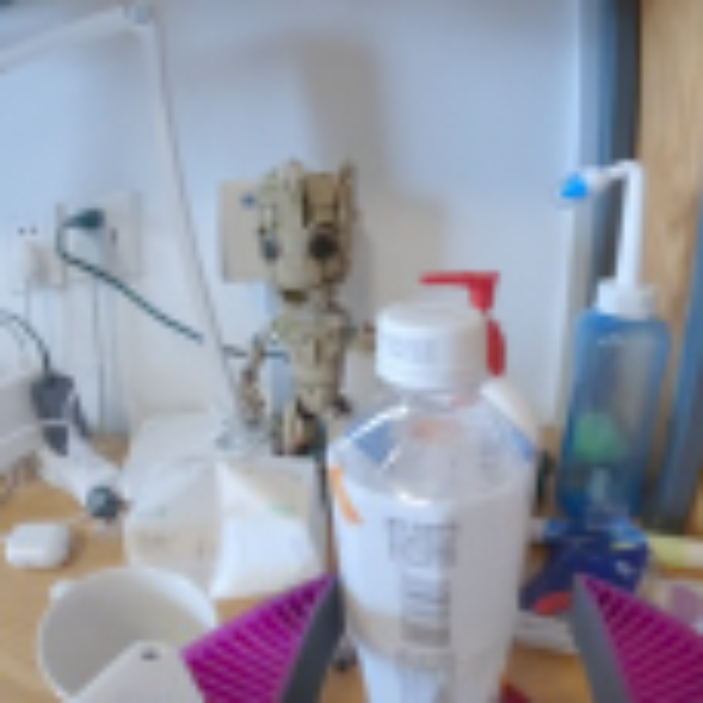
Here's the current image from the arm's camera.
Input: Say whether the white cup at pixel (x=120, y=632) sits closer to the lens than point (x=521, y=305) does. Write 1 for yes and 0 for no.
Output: 1
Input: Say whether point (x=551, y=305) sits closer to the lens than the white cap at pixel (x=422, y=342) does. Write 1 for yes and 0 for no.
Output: 0
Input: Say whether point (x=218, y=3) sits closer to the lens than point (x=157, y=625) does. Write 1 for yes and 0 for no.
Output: 0
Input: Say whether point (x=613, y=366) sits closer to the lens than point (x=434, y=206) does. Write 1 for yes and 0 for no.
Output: 1
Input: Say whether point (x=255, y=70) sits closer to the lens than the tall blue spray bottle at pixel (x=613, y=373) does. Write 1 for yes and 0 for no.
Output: 0
